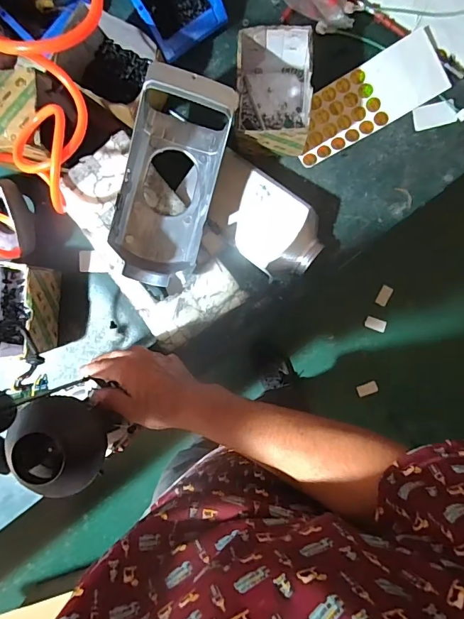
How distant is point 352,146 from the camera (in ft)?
2.047

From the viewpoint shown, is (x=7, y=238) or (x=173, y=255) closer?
(x=173, y=255)

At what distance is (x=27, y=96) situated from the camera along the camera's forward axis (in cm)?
52.3

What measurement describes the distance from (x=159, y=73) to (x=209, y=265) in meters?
0.255

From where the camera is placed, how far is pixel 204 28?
1.996 ft

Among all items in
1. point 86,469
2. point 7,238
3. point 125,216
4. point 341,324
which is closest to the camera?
point 86,469

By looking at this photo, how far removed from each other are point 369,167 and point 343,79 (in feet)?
0.463

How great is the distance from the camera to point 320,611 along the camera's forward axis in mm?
191

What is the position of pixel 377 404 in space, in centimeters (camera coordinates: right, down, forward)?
(49.2, 32.2, 134.5)

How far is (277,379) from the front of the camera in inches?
49.65

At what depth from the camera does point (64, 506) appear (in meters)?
1.650

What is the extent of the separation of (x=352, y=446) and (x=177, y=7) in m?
0.679

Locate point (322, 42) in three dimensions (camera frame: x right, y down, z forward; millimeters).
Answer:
(141, -417, 622)

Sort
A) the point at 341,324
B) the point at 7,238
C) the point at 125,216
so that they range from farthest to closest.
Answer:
the point at 341,324 → the point at 7,238 → the point at 125,216

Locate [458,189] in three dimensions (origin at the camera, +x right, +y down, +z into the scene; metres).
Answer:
(0.711, -0.375, 1.248)

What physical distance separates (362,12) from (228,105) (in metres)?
0.304

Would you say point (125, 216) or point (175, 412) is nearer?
point (175, 412)

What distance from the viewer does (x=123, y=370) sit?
44.5cm

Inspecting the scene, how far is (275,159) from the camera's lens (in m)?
0.631

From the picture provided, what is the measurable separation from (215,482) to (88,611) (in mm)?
208

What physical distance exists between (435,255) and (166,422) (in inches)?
46.00

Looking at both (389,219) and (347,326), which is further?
(347,326)

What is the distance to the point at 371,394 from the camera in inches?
52.85
